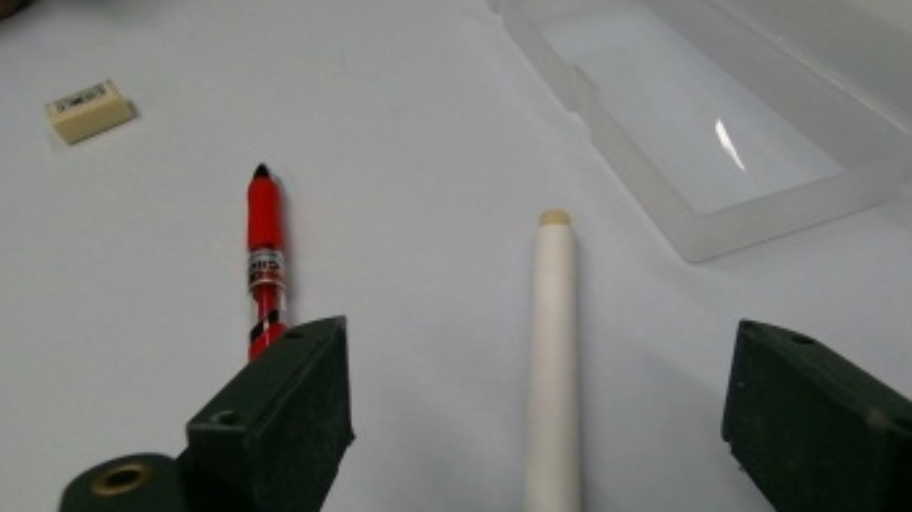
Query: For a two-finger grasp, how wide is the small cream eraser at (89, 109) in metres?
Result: Roughly 0.021 meters.
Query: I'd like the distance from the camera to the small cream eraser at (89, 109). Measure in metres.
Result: That's 0.262 meters.
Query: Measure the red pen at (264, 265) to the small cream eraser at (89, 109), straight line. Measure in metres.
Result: The distance is about 0.162 meters.
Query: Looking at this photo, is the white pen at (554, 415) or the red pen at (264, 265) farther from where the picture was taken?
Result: That's the red pen.
